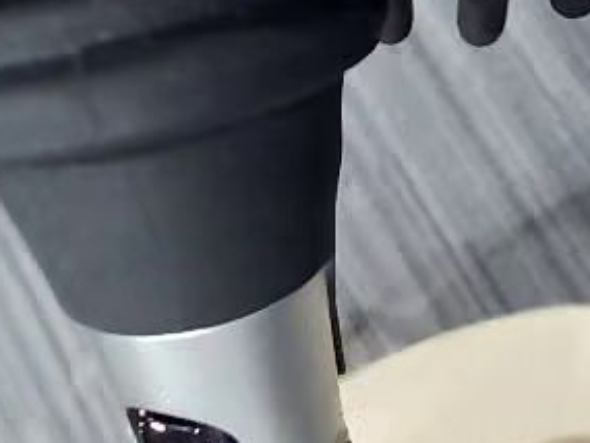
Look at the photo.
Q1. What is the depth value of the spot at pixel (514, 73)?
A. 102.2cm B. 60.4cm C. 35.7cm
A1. B.

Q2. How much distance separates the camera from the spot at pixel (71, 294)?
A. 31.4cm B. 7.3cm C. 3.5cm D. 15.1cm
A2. B.

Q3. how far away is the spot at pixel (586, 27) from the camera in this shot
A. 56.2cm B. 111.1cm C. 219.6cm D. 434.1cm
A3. A.

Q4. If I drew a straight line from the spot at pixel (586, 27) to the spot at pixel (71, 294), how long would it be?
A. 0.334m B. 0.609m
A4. B.

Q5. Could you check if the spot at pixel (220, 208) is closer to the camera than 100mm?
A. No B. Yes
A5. B.

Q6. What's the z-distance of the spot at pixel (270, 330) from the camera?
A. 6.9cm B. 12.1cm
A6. A.

